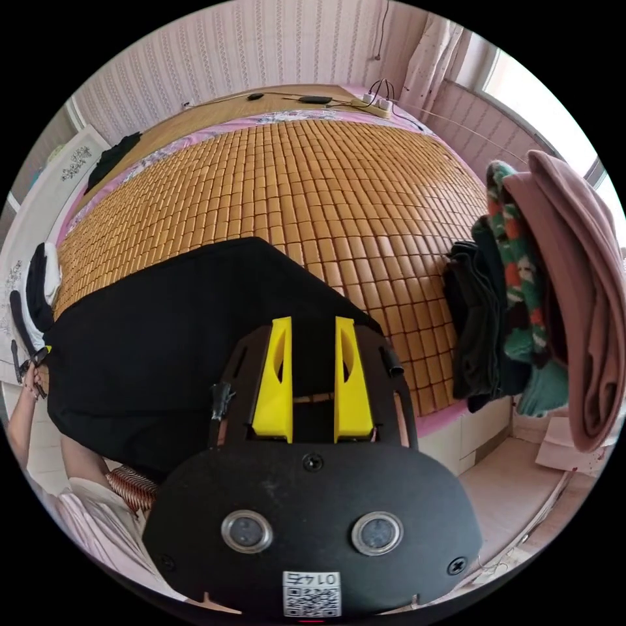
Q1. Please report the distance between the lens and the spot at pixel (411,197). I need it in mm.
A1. 244 mm

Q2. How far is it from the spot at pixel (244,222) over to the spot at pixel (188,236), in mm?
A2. 89 mm

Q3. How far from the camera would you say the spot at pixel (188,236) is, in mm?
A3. 217 mm

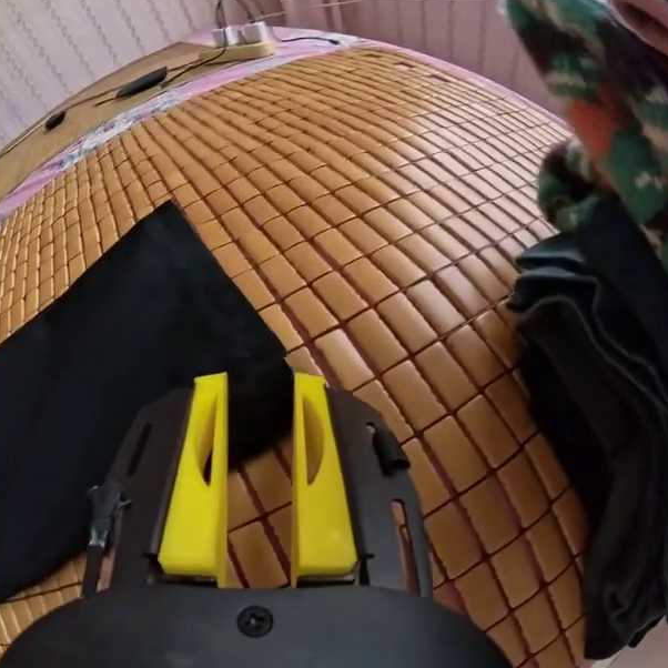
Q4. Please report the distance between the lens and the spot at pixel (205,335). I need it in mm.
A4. 157 mm

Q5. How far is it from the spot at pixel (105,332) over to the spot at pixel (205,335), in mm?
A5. 75 mm

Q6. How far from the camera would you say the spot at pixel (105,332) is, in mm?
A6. 162 mm

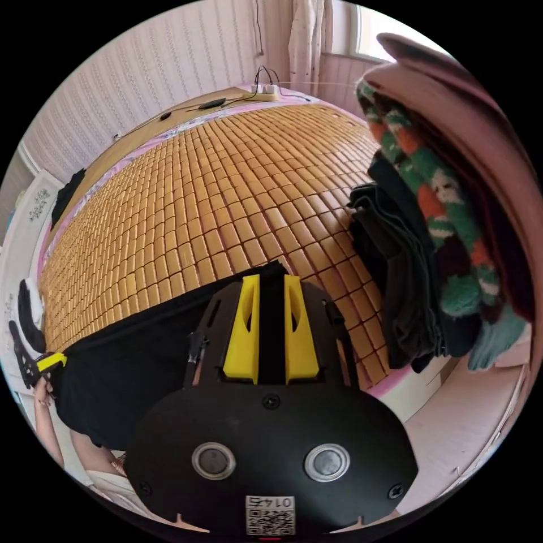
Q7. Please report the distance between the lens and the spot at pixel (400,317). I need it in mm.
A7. 109 mm

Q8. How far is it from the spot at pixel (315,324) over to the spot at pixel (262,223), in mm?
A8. 136 mm

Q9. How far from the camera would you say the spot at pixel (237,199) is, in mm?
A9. 193 mm

